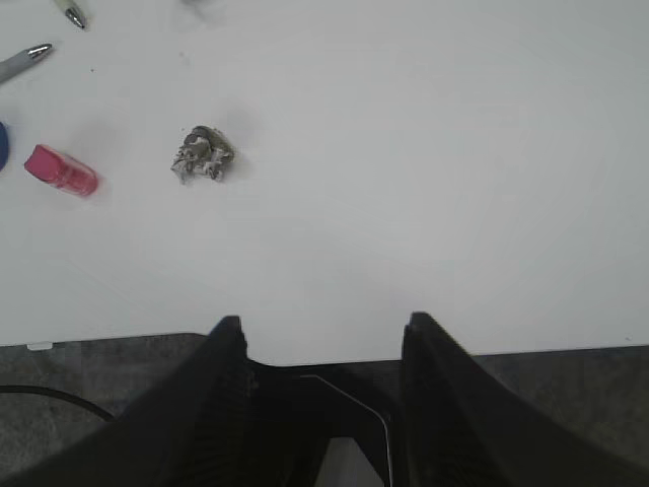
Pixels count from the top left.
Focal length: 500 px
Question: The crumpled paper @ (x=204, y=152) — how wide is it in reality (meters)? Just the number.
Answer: 0.034

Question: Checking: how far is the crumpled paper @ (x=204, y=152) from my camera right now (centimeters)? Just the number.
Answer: 31.0

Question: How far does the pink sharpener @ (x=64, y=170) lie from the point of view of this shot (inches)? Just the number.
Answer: 12.3

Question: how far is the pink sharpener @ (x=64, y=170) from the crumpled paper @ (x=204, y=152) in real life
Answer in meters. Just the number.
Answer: 0.089

